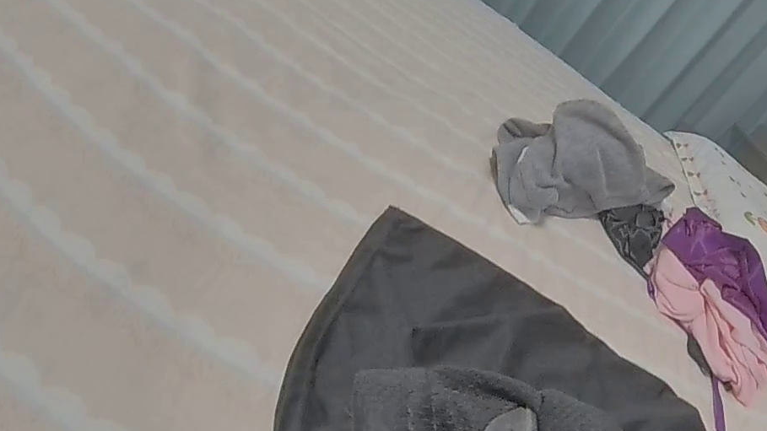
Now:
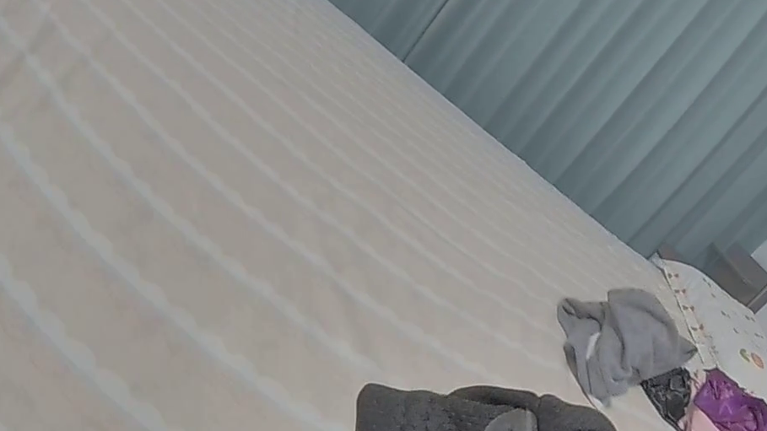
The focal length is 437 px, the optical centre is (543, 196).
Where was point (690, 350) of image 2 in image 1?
[665, 186]
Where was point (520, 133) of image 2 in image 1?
[519, 6]
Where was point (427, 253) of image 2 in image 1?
[335, 51]
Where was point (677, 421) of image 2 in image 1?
[642, 264]
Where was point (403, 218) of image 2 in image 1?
[318, 24]
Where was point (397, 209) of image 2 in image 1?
[314, 17]
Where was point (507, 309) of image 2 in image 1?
[424, 112]
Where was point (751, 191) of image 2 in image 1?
out of view
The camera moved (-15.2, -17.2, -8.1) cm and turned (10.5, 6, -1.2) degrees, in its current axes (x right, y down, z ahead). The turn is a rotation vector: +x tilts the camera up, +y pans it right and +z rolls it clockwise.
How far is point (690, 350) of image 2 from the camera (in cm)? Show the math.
Match in image 1: (665, 186)
Lens distortion: too large to triangulate
Estimated depth ≈ 75.9 cm
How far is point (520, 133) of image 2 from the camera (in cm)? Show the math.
Match in image 1: (519, 6)
Lens distortion: too large to triangulate
Estimated depth ≈ 172.7 cm
